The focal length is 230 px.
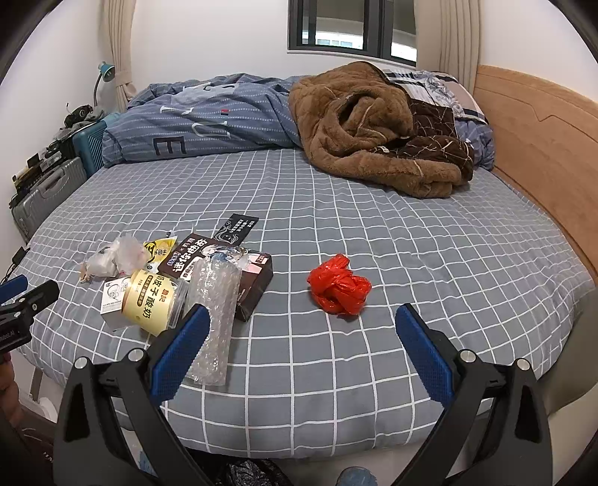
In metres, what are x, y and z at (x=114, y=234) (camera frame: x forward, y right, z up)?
(0.406, -0.447, 0.022)

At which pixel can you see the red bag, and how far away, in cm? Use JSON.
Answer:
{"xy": [338, 284], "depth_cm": 27.4}

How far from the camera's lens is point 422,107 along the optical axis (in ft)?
2.453

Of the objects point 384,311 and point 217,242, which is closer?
point 384,311

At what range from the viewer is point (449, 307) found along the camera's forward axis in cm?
30.2

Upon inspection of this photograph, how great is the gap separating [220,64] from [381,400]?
4.715 feet

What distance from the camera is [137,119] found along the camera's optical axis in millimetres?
695

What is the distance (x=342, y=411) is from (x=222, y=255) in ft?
0.837

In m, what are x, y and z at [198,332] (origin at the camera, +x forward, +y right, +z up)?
(0.094, -0.050, -0.041)

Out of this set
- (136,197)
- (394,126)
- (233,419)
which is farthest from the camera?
(394,126)

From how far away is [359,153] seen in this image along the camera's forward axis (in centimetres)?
62.9

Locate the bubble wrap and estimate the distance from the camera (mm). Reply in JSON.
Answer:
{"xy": [215, 307], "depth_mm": 222}

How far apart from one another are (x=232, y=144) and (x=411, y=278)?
2.539 ft

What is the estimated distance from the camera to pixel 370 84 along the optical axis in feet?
2.204

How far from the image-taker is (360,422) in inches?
7.58

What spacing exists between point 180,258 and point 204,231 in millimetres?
131

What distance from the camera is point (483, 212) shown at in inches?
20.94

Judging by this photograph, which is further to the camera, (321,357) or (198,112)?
(198,112)

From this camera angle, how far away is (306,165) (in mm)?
733
